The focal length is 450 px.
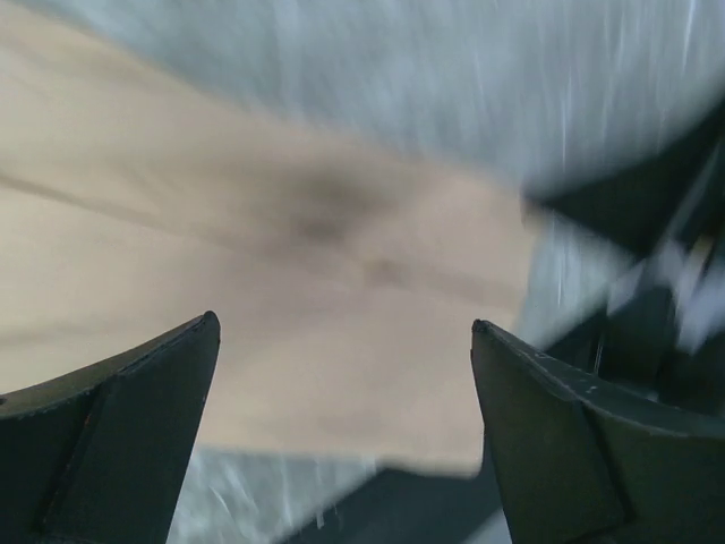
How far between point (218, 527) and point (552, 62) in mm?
425

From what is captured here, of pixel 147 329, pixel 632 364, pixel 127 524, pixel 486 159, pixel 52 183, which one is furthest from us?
pixel 632 364

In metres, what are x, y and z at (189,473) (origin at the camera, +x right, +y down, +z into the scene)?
(-0.109, 0.127, 0.281)

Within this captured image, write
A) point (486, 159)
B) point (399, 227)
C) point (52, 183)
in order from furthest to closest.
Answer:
point (486, 159) > point (399, 227) > point (52, 183)

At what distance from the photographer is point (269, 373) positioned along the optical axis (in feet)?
0.96

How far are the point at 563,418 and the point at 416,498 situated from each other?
0.31m

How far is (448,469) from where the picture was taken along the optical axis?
366mm

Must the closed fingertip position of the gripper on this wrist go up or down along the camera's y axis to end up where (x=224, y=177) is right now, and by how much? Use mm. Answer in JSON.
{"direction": "up", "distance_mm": 76}

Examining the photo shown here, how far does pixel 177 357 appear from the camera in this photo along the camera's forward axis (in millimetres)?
117

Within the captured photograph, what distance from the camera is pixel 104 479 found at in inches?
3.35

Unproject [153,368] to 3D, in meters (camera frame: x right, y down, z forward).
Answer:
(-0.049, 0.022, 0.104)

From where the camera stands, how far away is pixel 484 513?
388mm

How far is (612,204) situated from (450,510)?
27.9 cm

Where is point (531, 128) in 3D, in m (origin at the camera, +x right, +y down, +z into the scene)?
(0.137, -0.117, 0.352)

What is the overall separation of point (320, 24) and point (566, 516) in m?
0.29

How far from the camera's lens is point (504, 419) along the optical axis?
114mm

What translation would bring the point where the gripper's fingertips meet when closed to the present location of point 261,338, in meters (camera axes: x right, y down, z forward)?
(-0.059, 0.023, 0.138)

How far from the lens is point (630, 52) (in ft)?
1.26

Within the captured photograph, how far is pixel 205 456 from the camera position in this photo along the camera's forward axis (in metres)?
0.28

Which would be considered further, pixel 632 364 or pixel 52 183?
pixel 632 364

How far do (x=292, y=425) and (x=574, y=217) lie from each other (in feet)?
0.73

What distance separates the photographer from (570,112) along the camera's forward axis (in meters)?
0.37

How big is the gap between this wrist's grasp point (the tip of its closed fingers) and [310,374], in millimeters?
166

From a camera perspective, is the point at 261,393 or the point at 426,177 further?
the point at 426,177

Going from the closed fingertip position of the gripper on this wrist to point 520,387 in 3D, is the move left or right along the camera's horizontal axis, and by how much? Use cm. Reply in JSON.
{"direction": "right", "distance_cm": 4.3}

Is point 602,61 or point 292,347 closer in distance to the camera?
point 292,347

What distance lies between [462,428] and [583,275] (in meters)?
0.18
